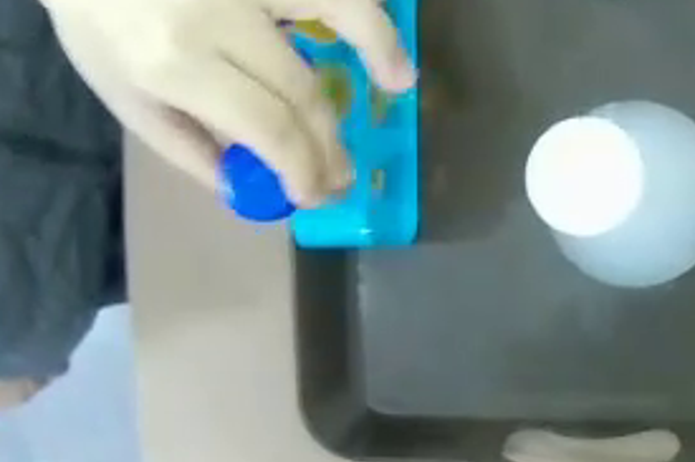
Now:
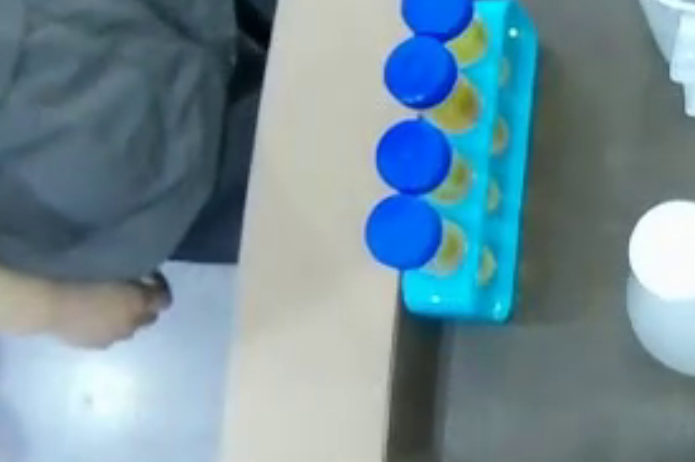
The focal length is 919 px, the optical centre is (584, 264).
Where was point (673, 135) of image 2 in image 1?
[579, 11]
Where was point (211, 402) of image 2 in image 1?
hidden
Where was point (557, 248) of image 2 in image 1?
[461, 153]
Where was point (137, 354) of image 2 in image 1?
hidden
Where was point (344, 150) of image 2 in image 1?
hidden
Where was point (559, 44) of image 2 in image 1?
out of view
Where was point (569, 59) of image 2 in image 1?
out of view
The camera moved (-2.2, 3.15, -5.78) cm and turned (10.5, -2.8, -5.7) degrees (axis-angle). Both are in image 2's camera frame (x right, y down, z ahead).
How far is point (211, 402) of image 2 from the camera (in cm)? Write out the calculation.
Match in image 1: hidden, so can't triangulate
Depth by eye ≈ 156.5 cm
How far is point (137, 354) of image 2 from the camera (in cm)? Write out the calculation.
Match in image 1: hidden, so can't triangulate
Depth by eye ≈ 162.0 cm
